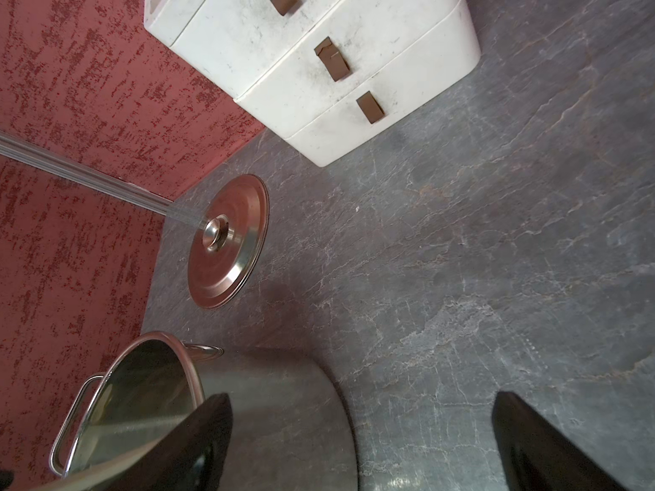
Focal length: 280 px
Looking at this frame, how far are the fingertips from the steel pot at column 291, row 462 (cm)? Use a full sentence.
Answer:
Right now, the steel pot is 17.4 cm from the gripper tips.
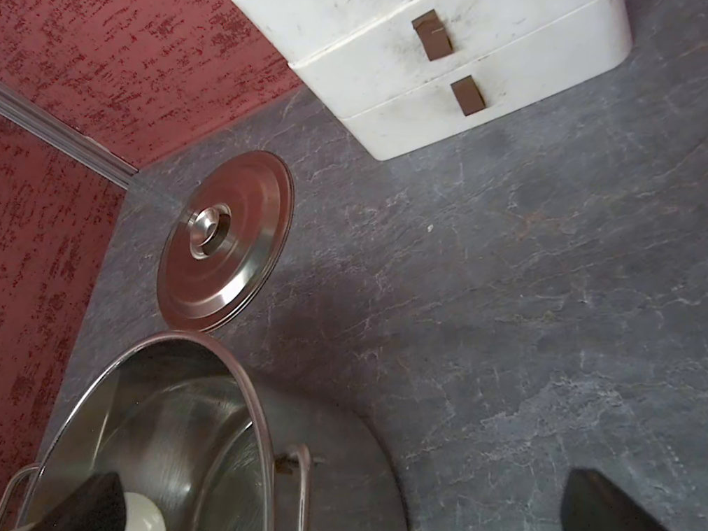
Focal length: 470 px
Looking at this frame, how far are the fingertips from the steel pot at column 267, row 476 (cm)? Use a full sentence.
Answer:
Right now, the steel pot is 17.2 cm from the gripper tips.
